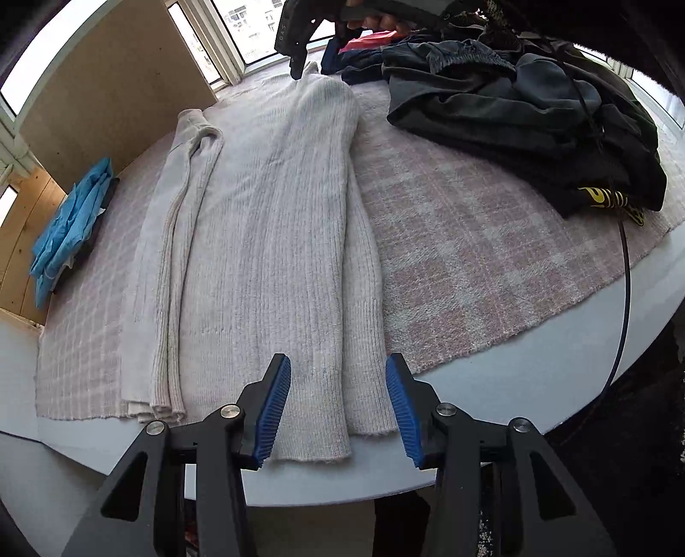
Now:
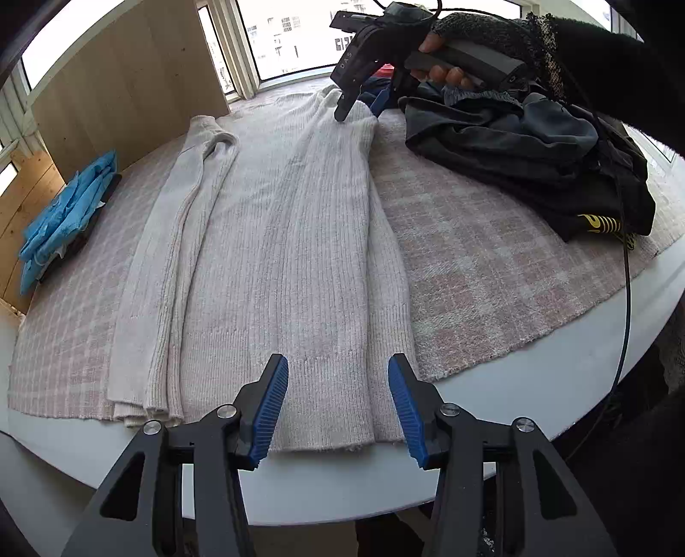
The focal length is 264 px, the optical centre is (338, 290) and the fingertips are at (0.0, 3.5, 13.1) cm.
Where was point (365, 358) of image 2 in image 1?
[337, 357]
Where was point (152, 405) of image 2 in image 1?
[156, 404]
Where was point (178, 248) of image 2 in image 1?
[169, 253]
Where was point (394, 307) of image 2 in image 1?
[364, 303]
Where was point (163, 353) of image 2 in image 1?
[162, 355]
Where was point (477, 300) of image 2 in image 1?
[457, 289]
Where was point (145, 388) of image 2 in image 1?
[150, 388]
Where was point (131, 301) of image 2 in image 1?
[134, 306]
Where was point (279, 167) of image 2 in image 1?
[260, 157]
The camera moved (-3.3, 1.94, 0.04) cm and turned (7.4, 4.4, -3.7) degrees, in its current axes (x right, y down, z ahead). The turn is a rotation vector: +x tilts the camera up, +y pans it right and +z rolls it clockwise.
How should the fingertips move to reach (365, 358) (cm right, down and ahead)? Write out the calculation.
Same point in image 1: (337, 357)
Lens distortion: small
Corrected for the turn = (337, 357) rotated by (-7.4, -4.4, 3.7) degrees = (311, 394)
Parallax in x = 311 − 365 = -54 px
Pixels from centre = 311 − 338 = -27 px
Depth = (focal length × move right − pixels from centre × move ahead) ÷ parallax = (264 × (-3.3) − (-27) × 0.04) ÷ (-54) = (-871.2 − (-1.08)) ÷ (-54) = -870.12 ÷ (-54) = 16.1 cm
Right of the camera ≈ 1.7 cm
Down from the camera ≈ 4.3 cm
Offset = (right, down, depth) − fingertips = (1.7, 4.3, 16.1) − (0.0, 3.5, 13.1) = (1.7, 0.8, 3.0) cm
Between the fingers? no
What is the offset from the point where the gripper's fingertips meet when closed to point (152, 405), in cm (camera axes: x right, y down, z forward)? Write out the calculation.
Same point in image 1: (156, 404)
Lens distortion: too large to triangulate
Depth by eye ≈ 12.8 cm
Right of the camera ≈ -12.1 cm
Down from the camera ≈ 7.5 cm
Offset = (right, down, depth) − fingertips = (-12.1, 7.5, 12.8) − (0.0, 3.5, 13.1) = (-12.1, 4.0, -0.3) cm
Between the fingers? no
